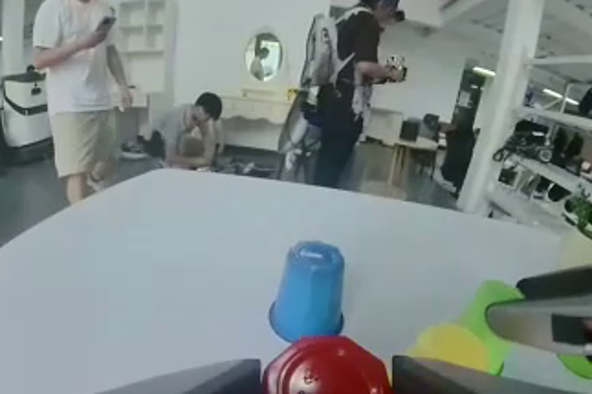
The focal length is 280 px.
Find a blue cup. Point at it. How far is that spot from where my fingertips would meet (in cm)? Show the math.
Where the fingertips would meet: pixel (344, 350), depth ≈ 11.0 cm
Blue cup: pixel (305, 308), depth ≈ 22.3 cm
Forward = object depth - fingertip depth = 22.3 - 11.0 = 11.3 cm
Right of the fingertips ≈ -2.5 cm
Down from the fingertips ≈ 1.8 cm
Total distance = √(forward² + right² + down²) = √(11.3² + (-2.5)² + 1.8²) = 11.7 cm
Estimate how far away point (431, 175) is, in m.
4.386
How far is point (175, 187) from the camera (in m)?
0.515
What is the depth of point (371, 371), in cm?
8.9
